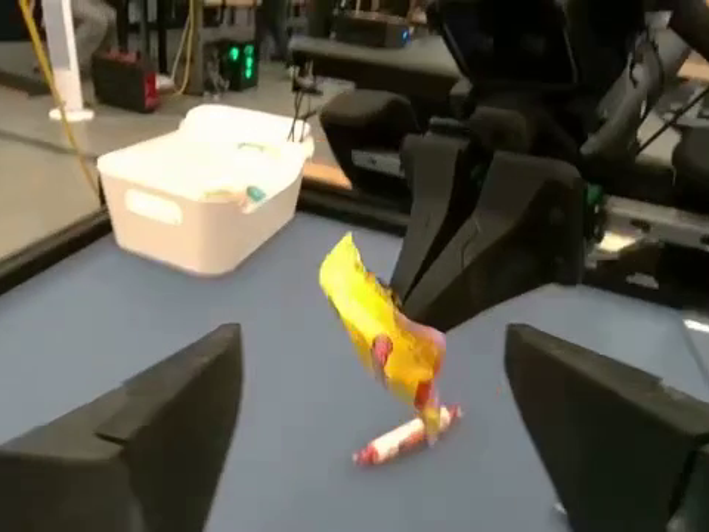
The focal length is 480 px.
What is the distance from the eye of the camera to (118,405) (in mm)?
66

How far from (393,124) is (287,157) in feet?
1.15

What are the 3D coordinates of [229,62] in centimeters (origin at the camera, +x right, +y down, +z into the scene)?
(-112.4, -182.2, 424.0)

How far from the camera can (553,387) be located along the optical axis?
8.9 cm

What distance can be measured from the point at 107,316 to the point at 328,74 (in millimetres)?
739

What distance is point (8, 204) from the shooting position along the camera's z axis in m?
2.21

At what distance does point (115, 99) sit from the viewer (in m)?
3.56

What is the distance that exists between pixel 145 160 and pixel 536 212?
0.41 meters

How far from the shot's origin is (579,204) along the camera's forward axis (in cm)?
15.7

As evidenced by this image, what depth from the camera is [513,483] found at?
0.29 m

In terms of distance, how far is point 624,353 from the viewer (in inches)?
16.82

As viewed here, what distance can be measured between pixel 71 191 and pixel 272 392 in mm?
2601

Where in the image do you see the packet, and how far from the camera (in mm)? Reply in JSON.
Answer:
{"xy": [383, 339], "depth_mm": 141}

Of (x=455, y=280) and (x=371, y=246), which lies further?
(x=371, y=246)

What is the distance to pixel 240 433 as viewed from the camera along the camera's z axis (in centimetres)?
29.0

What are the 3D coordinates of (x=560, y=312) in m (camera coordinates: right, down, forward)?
(0.199, 0.045, 0.473)

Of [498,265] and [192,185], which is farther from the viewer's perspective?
[192,185]

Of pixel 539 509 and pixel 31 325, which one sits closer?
pixel 539 509
